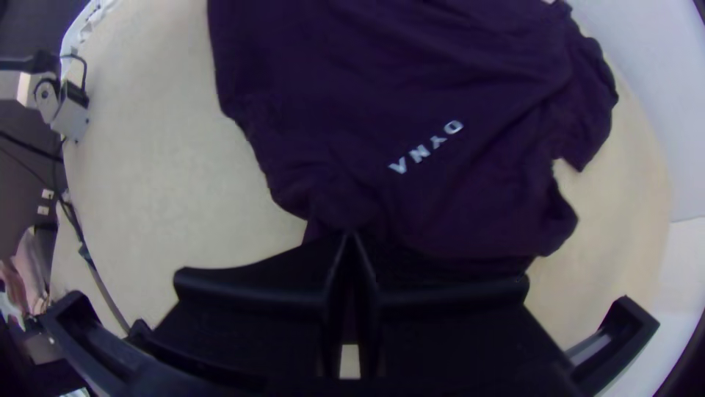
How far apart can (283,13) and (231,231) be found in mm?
197

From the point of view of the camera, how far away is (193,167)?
189mm

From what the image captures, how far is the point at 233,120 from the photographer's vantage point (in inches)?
7.62

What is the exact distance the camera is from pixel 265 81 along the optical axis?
18.6cm

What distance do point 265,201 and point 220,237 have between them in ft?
0.162

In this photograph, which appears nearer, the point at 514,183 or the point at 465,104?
the point at 514,183

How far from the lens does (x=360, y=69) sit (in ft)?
0.606

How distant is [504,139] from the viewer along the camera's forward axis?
0.523ft

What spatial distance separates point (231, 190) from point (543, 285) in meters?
0.288

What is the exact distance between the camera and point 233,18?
0.199 metres

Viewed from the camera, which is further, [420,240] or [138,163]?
[138,163]

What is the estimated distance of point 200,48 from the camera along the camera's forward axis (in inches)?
8.63

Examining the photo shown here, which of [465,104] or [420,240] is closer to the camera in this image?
[420,240]

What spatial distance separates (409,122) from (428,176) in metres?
0.041

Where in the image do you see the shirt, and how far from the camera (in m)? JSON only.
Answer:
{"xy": [368, 89], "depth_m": 0.181}

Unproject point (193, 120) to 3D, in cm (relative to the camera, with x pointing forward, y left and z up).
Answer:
(19.9, 14.9, 4.5)

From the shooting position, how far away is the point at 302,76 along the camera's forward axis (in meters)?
0.186

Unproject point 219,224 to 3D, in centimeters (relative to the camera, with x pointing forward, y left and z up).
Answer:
(17.8, 10.6, -4.5)
